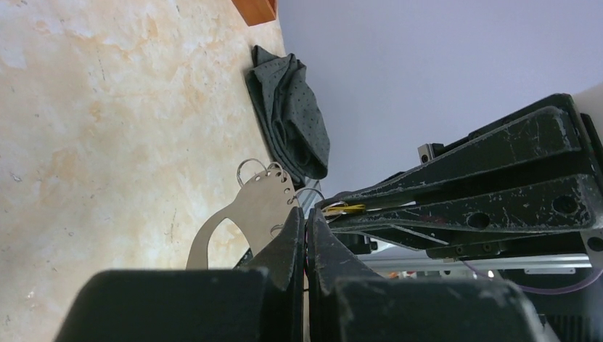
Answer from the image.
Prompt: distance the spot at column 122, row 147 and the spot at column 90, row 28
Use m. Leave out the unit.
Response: 0.089

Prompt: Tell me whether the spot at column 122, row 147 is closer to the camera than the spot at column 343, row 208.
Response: No.

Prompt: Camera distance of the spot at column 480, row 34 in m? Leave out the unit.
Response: 0.632

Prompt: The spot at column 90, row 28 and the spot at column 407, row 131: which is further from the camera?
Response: spot at column 407, row 131

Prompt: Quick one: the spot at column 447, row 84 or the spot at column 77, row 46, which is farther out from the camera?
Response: spot at column 447, row 84

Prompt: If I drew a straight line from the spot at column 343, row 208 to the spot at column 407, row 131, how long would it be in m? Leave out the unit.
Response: 0.616

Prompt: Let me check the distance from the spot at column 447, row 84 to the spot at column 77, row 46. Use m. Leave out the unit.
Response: 0.666

